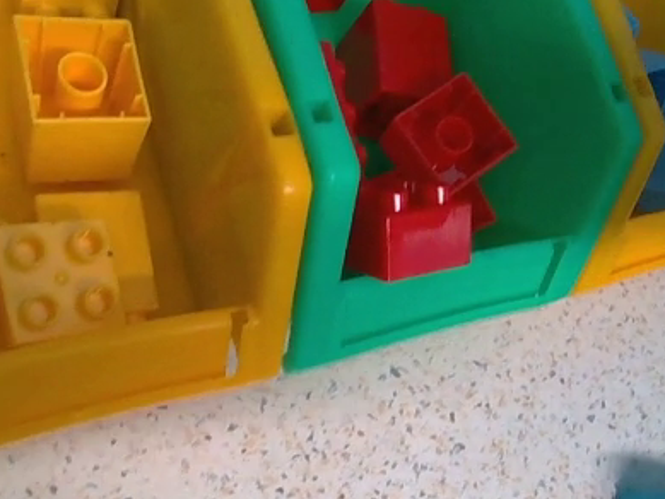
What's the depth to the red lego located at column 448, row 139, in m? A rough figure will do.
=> Somewhere near 0.22 metres.
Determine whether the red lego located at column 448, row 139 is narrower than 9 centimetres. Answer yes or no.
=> yes
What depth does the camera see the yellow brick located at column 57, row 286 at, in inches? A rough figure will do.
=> Estimated at 7 inches.
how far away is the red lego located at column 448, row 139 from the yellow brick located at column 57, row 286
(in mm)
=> 136 millimetres
